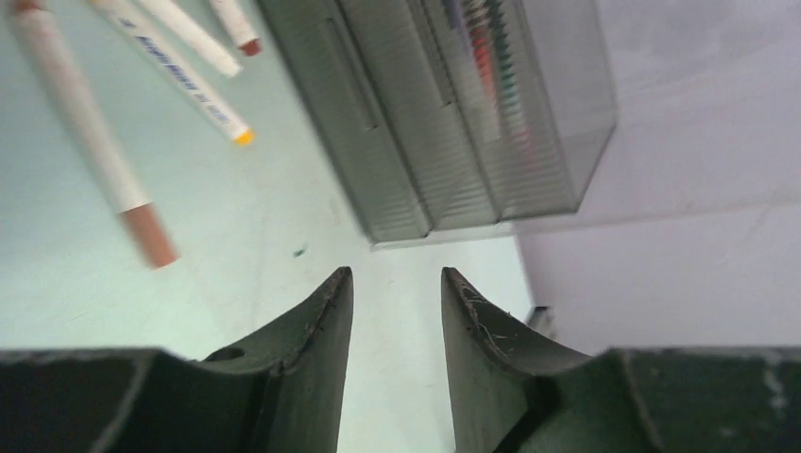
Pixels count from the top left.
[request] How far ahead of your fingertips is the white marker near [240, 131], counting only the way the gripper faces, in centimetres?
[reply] 11.4
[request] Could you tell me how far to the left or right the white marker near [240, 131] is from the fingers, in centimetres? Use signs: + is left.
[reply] +9.4
